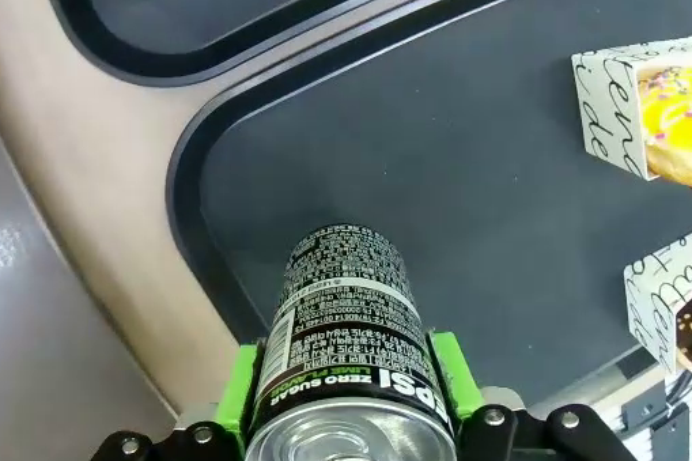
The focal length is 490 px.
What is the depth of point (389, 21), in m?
0.203
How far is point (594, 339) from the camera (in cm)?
28.2
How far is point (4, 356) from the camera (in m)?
0.252
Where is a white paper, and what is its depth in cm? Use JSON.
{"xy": [675, 274], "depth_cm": 23.8}
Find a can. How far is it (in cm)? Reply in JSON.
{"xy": [352, 438], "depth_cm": 9.7}
